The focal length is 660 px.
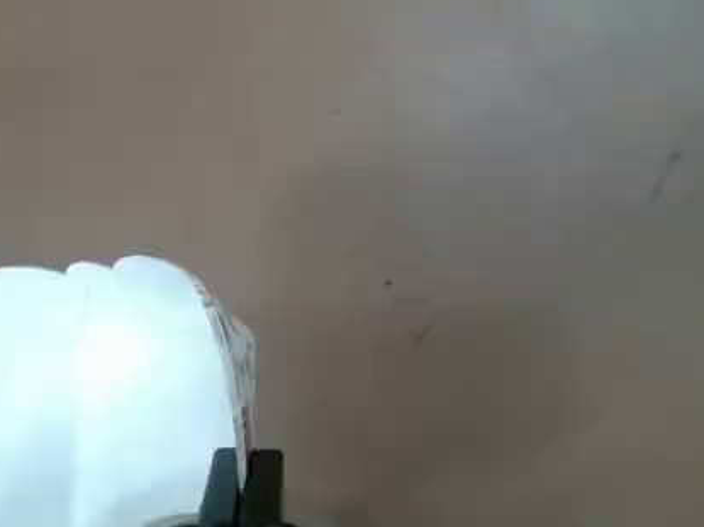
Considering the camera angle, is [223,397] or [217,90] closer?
[223,397]

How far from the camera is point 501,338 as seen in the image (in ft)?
0.982

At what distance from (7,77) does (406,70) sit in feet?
0.655

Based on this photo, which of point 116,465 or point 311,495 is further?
point 311,495

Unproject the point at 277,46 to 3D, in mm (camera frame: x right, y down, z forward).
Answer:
(-35, -101, 301)

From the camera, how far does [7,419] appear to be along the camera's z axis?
0.179m

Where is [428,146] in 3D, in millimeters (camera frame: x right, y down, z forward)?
(34, -53, 297)

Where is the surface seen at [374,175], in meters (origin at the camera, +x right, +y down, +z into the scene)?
(0.009, -0.040, 0.300)

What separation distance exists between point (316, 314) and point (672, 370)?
0.507 feet

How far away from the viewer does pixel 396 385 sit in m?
0.305

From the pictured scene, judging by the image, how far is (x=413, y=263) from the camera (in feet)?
0.987

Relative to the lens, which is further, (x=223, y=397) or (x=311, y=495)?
(x=311, y=495)

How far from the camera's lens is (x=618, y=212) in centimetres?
29.2

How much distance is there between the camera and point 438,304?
0.301 m

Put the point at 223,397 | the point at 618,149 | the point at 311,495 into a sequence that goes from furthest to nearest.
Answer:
the point at 311,495
the point at 618,149
the point at 223,397

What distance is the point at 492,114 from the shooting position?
29.4 centimetres

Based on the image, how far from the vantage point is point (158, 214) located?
1.019 feet

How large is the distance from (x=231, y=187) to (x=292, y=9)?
87 millimetres

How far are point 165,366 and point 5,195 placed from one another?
200 mm

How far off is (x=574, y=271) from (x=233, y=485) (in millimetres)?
208

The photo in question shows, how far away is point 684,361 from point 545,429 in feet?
0.211

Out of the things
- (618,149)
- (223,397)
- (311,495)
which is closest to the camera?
(223,397)

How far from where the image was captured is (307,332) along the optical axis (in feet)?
1.007
